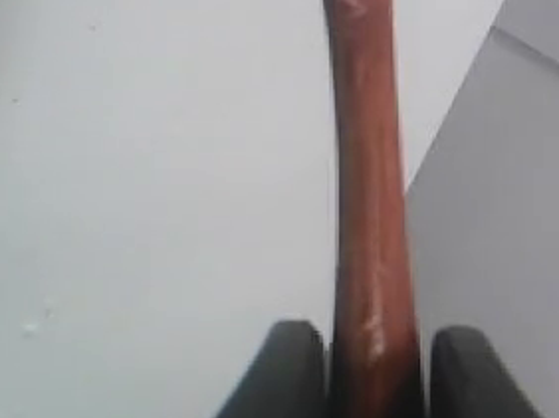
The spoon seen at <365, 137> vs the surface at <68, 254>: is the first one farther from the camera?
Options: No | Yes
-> No
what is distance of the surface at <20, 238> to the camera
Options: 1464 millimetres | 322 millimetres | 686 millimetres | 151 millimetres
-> 322 millimetres
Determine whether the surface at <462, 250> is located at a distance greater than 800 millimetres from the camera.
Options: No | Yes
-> Yes
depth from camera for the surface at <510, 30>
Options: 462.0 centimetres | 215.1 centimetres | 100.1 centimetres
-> 100.1 centimetres
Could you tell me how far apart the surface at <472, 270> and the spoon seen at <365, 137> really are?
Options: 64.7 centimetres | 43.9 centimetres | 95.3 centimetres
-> 95.3 centimetres
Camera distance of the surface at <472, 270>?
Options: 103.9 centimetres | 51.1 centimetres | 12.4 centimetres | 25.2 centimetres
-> 103.9 centimetres
